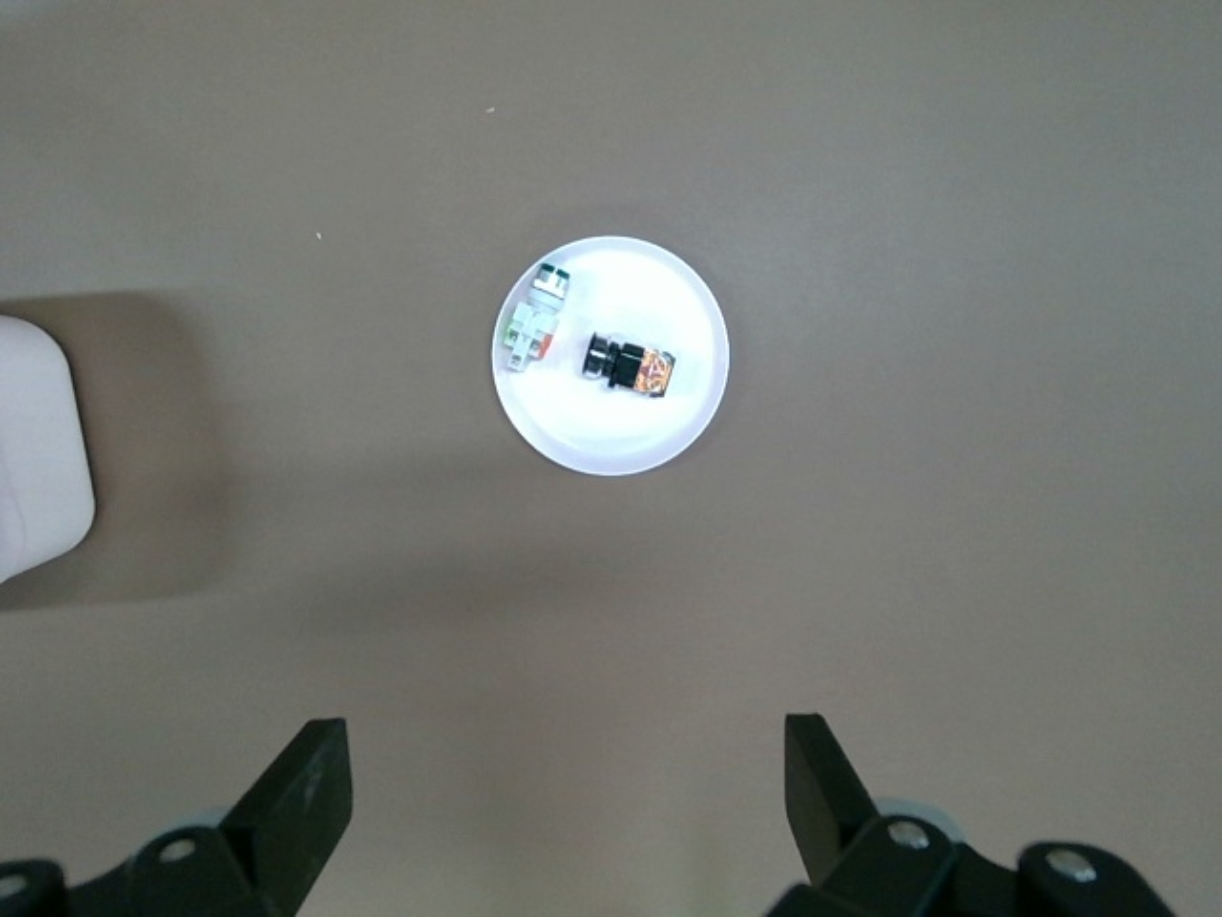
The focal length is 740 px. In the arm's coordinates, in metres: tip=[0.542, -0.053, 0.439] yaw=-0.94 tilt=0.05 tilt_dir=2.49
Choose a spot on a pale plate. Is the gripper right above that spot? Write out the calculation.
Pale plate: at (621, 432)
Going straight down, the gripper lands at: (623, 464)
Error right in the image ≈ -0.002 m
Error up in the image ≈ 0.025 m
Image right, in the arm's axes = (cos(yaw), sin(yaw)) = (cos(-0.94), sin(-0.94)) = (0.590, -0.808)
Image up, in the arm's axes = (-sin(yaw), cos(yaw)) = (0.808, 0.590)
Move = error right · image right + error up · image up = -0.002 · (0.590, -0.808) + 0.025 · (0.808, 0.590) = (0.019, 0.016) m
Goal = tip + move = (0.542, -0.053) + (0.019, 0.016) = (0.561, -0.037) m
Length of the move = √(0.019² + 0.016²) = 0.025 m
Lined up (within 0.02 m)? 0.025 ≥ 0.02, so no
